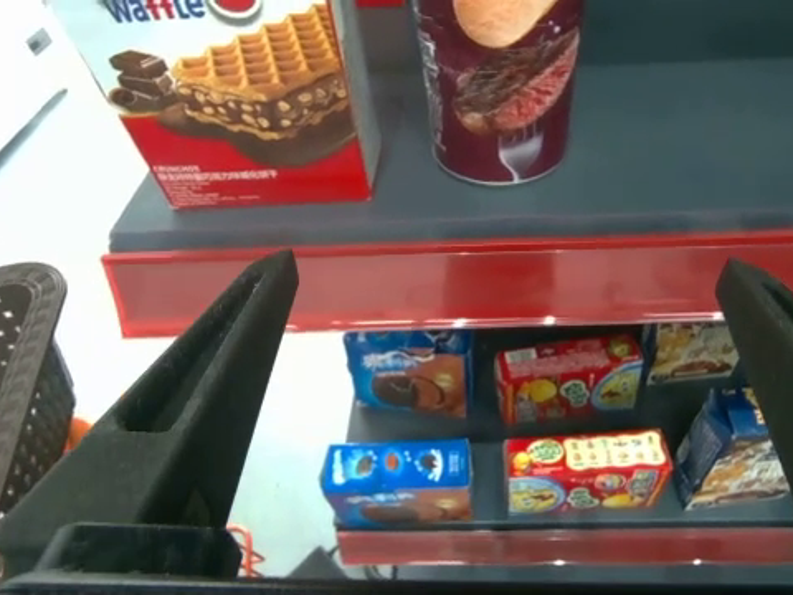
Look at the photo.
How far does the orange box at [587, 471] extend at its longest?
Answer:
~142 millimetres
